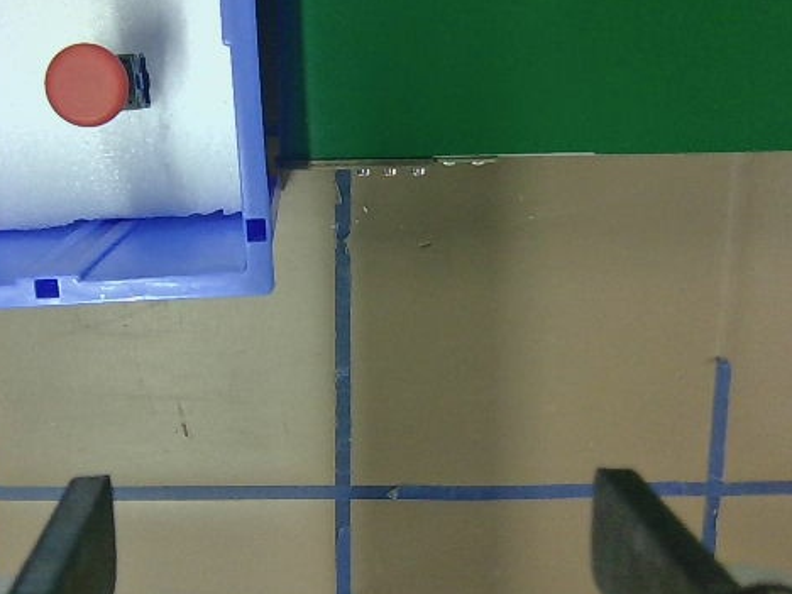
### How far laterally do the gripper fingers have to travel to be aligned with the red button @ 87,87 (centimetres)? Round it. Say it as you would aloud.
eleven centimetres to the left

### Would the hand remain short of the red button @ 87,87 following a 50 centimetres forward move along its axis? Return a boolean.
false

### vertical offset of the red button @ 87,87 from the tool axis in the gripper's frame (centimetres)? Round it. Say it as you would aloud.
nine centimetres up

